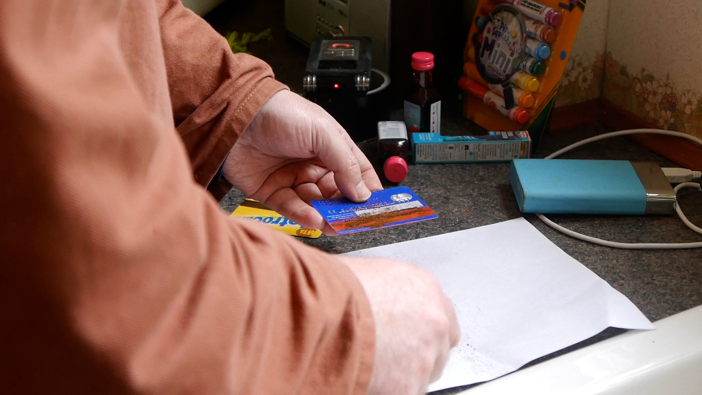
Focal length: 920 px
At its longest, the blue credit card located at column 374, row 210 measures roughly 85 mm.
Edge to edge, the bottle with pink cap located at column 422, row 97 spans 31 mm.
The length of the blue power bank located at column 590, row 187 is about 127 mm.
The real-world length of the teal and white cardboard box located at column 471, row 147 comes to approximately 103 mm.
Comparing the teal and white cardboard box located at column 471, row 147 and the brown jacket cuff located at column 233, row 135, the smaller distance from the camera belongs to the brown jacket cuff.
